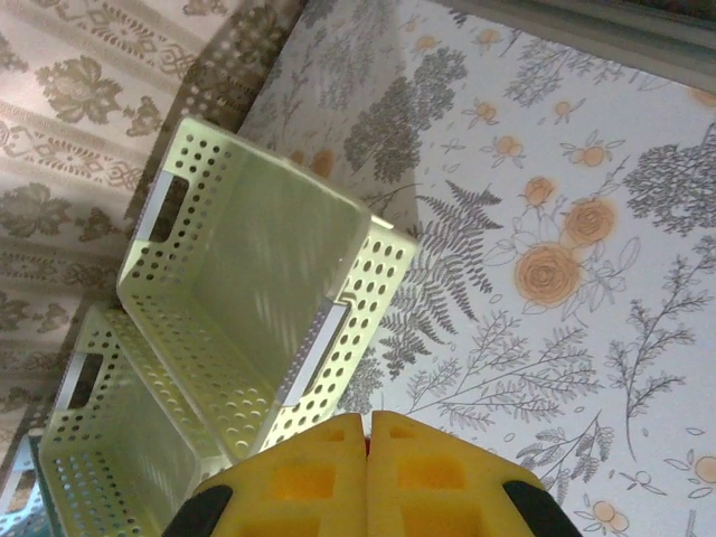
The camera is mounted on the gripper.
Camera distance of the surface at (258, 50)?
1: 104 cm
2: 50 cm
2: 50 cm

Compute the depth of the surface at (537, 83) in camera coordinates.
1: 50 cm
2: 81 cm
3: 30 cm
4: 19 cm
3: 30 cm

How far is the surface at (649, 281) from me, looking through this camera?
1: 53 cm
2: 25 cm
2: 25 cm

Say how far the surface at (88, 21) is from the surface at (423, 331).
1: 307 cm
2: 157 cm
3: 41 cm
4: 80 cm
3: 41 cm

camera to the surface at (175, 189) distance pls
1: 12 cm
2: 24 cm
3: 49 cm
3: 49 cm

